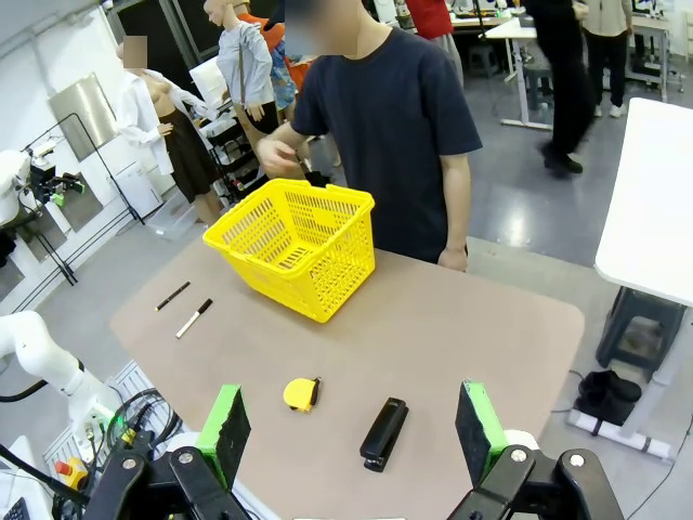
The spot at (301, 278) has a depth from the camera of 737mm.
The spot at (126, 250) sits 3578mm from the camera.
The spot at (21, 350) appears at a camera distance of 824mm.
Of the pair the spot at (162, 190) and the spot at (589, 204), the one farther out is the spot at (162, 190).
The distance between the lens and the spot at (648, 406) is 855mm.
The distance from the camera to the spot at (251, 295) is 1080mm.
